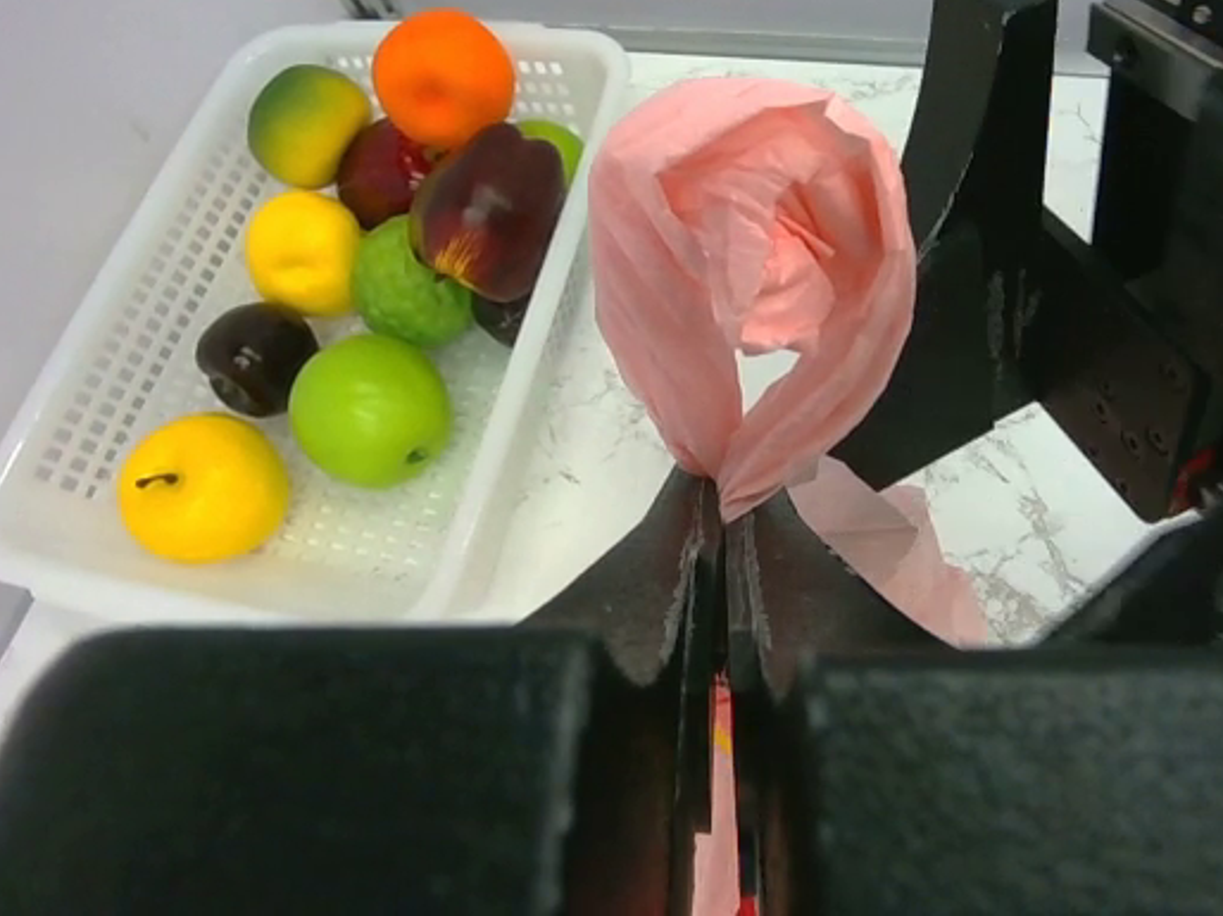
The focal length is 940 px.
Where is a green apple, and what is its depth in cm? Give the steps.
Location: (369, 405)
Opposite edges: (317, 356), (426, 466)
Size in pixels = sqrt((426 - 317)^2 + (466 - 356)^2) = 155 px
Real size: about 7.8 cm
Distance from the camera = focal length * real size / size in pixels = 940 * 7.8 / 155 = 47.3 cm
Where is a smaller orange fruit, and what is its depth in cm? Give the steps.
Location: (443, 72)
Opposite edges: (383, 109), (499, 43)
Size in pixels = sqrt((499 - 383)^2 + (109 - 43)^2) = 133 px
Real size: about 7.2 cm
Distance from the camera = focal length * real size / size in pixels = 940 * 7.2 / 133 = 50.9 cm
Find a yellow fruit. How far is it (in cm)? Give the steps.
Location: (205, 488)
Opposite edges: (179, 420), (225, 557)
Size in pixels = sqrt((225 - 179)^2 + (557 - 420)^2) = 145 px
Real size: about 7.5 cm
Distance from the camera = focal length * real size / size in pixels = 940 * 7.5 / 145 = 48.6 cm
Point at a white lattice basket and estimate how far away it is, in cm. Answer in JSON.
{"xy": [358, 553], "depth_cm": 50.9}
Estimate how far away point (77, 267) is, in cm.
56.1
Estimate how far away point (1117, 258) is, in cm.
17.2
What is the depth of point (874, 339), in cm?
12.2
